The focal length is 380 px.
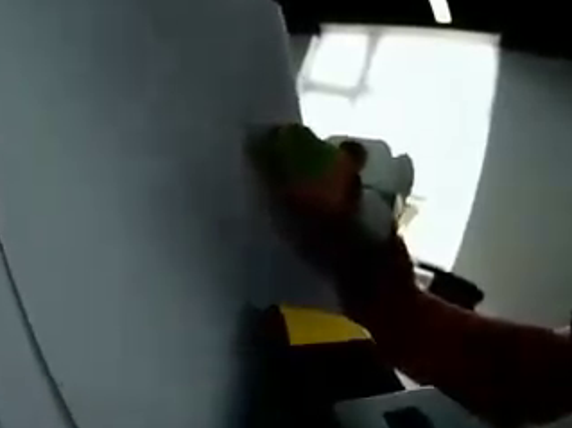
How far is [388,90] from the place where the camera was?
9.326ft

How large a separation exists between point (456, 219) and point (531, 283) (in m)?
0.701

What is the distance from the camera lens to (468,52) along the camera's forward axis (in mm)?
2500

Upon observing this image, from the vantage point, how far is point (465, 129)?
8.001 ft

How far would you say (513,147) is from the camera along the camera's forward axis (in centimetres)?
221.3

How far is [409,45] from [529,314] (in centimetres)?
225.0

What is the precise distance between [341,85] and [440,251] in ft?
5.312

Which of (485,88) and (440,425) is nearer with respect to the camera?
(440,425)

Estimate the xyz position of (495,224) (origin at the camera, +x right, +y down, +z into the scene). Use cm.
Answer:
(136.2, 13.7, 220.3)

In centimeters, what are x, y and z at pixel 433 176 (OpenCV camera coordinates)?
(103.8, -22.3, 252.6)

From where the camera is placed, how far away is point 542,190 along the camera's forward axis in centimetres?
205.9

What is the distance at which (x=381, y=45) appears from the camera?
2951mm

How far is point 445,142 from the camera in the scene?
2507mm

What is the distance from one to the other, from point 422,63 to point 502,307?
1.909 meters

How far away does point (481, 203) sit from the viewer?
2282 millimetres

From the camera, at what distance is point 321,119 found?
3.148m

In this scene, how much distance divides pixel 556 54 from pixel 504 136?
0.801 m

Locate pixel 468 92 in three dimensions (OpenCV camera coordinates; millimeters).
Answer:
(1375, -813, 2460)

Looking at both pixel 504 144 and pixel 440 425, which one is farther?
pixel 504 144

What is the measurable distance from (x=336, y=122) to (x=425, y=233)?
1208mm
